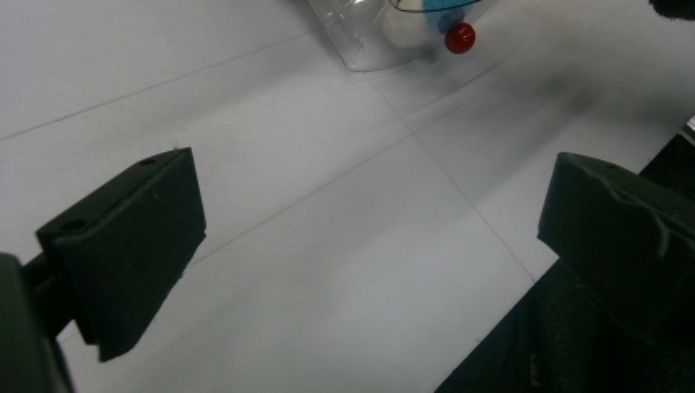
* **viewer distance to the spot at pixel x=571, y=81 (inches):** 10.5
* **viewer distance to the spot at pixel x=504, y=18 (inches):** 10.9
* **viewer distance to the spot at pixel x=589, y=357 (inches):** 7.1
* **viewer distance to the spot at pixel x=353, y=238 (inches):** 6.9
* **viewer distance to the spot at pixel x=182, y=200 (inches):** 3.1
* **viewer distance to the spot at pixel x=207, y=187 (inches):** 6.6
